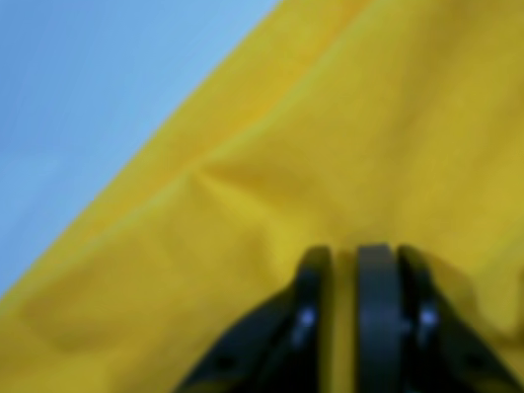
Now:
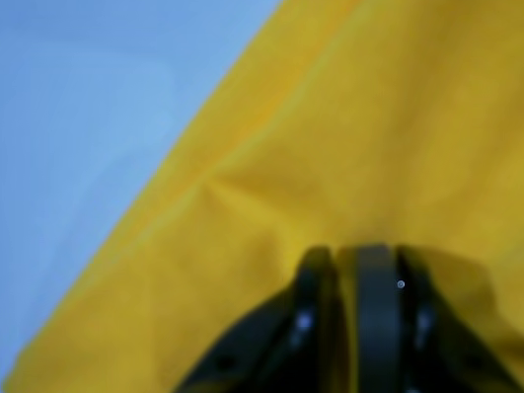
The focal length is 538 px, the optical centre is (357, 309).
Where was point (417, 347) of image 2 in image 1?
on the gripper
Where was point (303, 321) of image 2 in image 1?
on the gripper
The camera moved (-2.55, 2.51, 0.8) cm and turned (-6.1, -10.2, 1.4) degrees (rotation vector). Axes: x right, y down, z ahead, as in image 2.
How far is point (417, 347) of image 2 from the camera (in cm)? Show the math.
Match in image 1: it moves with the camera, so can't triangulate
Depth ≈ 9.5 cm
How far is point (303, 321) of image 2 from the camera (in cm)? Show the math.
Match in image 1: it moves with the camera, so can't triangulate
Depth ≈ 9.4 cm
